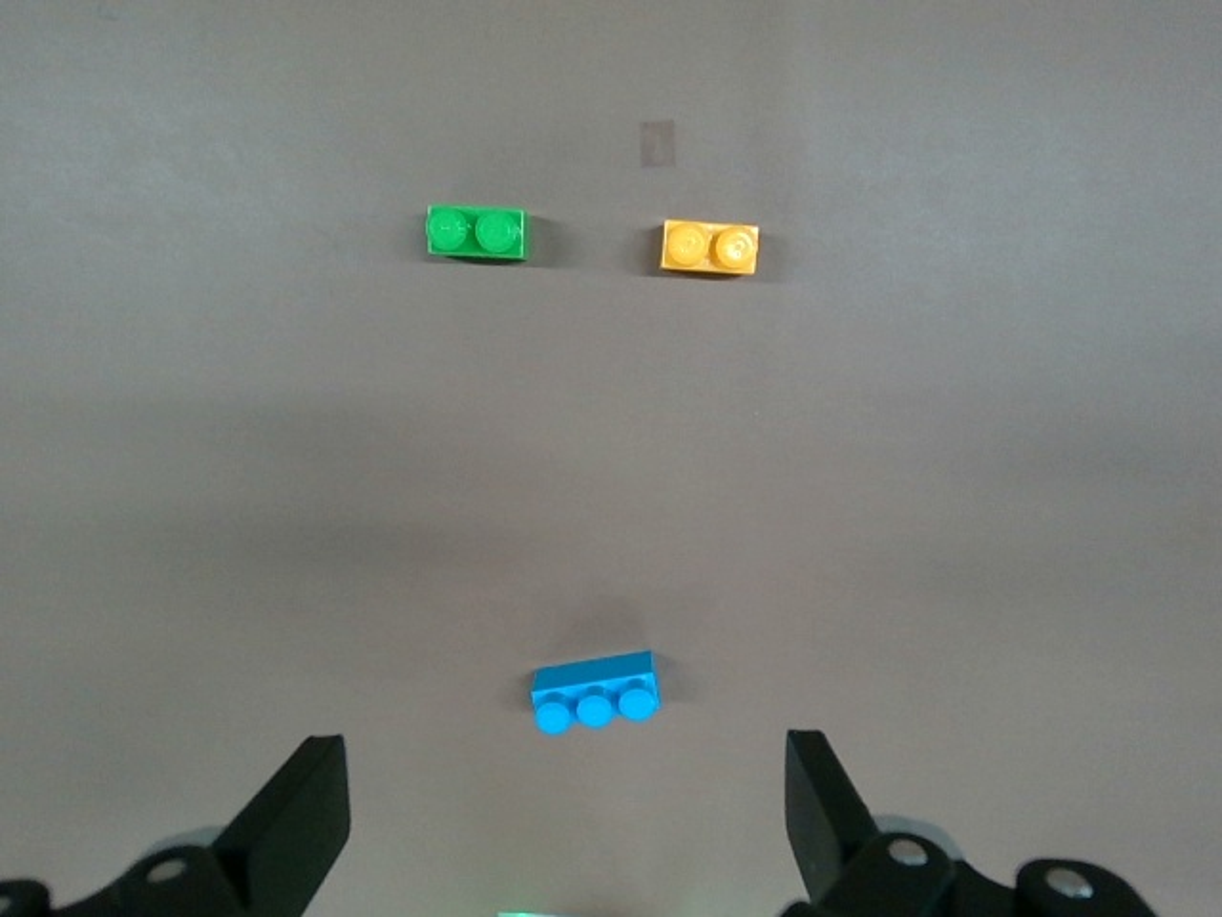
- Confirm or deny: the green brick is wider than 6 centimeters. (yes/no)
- No.
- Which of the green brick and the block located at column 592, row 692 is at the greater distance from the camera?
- Comparing how far the green brick and the block located at column 592, row 692 are from the camera, the farther is the block.
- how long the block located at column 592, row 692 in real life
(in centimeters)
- At full length, the block located at column 592, row 692 measures close to 9.3 centimeters.
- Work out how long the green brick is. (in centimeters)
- Based on the photo, the length of the green brick is estimated at 6.4 centimeters.
